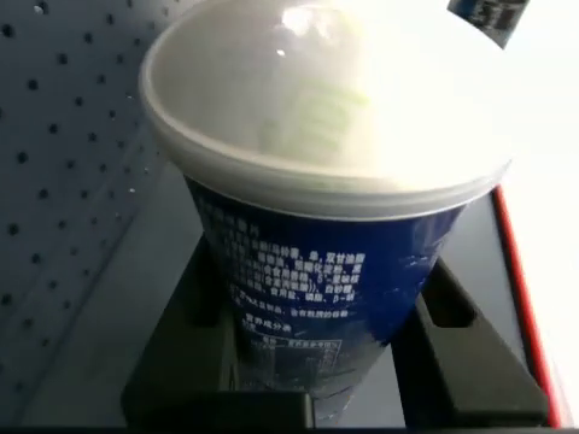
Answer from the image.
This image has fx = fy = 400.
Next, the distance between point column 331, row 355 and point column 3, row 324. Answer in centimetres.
19.2 centimetres
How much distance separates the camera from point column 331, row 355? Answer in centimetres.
8.4 centimetres
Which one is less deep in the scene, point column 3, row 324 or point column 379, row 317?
Point column 379, row 317
